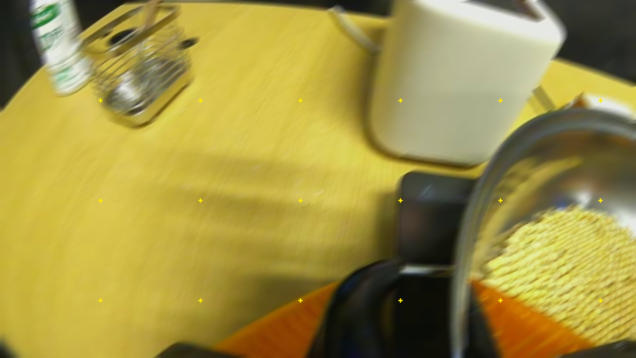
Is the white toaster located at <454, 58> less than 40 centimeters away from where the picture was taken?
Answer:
Yes.
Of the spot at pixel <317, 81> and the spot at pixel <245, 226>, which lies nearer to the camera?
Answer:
The spot at pixel <245, 226>.
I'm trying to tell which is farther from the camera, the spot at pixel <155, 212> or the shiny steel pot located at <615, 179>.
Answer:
The spot at pixel <155, 212>.
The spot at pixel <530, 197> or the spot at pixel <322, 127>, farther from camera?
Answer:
The spot at pixel <322, 127>.
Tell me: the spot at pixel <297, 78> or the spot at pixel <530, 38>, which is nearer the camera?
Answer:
The spot at pixel <530, 38>.
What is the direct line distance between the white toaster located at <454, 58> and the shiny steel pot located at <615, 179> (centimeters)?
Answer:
16.5 centimeters.
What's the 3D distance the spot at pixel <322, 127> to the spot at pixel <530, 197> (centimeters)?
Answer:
21.2 centimeters.
